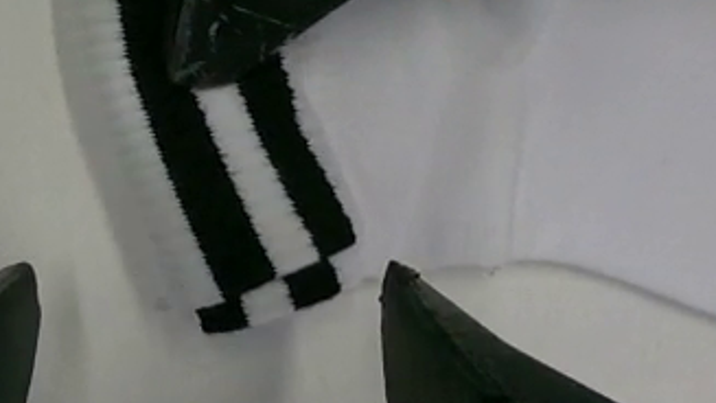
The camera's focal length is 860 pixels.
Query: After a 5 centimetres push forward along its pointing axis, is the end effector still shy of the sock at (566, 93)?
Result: yes
